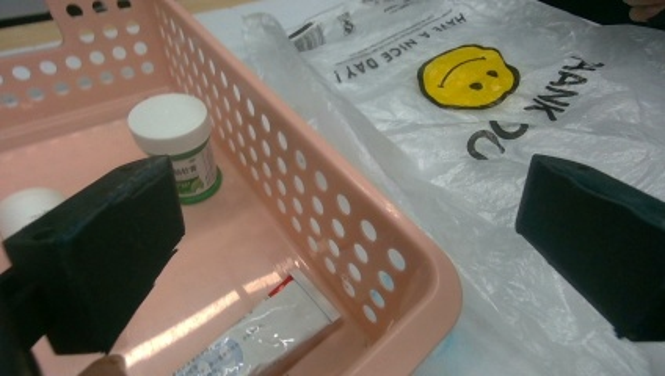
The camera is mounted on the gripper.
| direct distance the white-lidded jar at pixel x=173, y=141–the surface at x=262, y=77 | 6.4 inches |
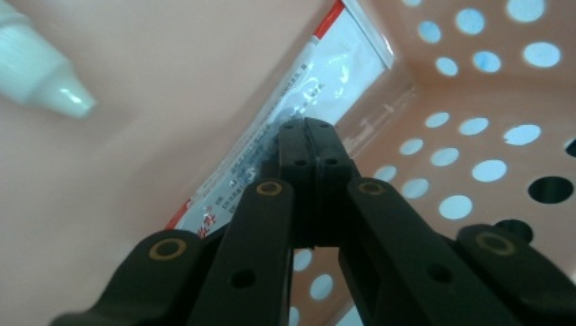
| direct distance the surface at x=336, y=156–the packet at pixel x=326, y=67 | 1.6 inches |
